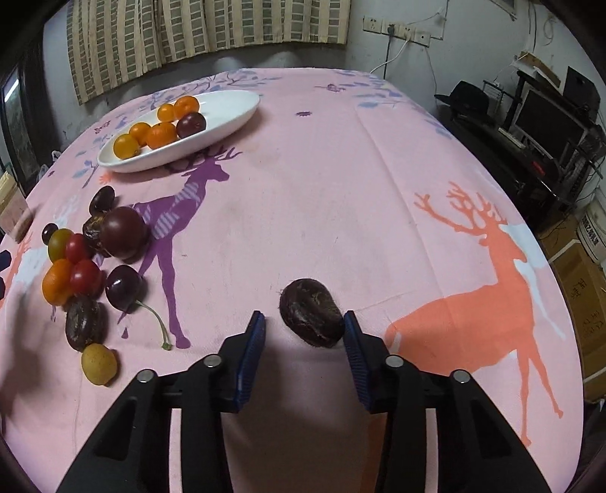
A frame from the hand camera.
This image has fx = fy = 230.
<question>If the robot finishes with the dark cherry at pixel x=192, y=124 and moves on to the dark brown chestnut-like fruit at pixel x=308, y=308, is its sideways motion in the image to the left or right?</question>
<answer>Right</answer>
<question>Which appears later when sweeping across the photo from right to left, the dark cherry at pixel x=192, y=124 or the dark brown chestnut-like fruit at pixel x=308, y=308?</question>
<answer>The dark cherry</answer>
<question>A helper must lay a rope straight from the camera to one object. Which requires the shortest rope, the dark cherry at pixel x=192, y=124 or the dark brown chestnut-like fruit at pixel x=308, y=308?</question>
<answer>The dark brown chestnut-like fruit</answer>
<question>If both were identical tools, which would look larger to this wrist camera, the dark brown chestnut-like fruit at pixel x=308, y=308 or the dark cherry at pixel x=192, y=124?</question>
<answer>The dark brown chestnut-like fruit</answer>
